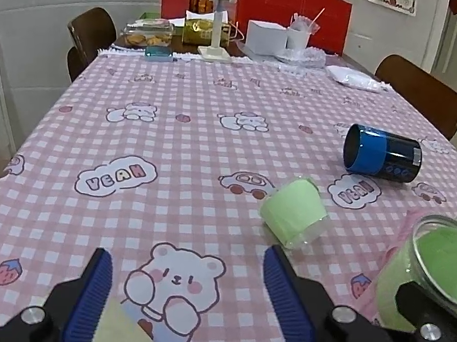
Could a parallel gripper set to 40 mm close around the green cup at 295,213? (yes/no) No
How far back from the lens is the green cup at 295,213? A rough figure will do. It's about 261 mm away.
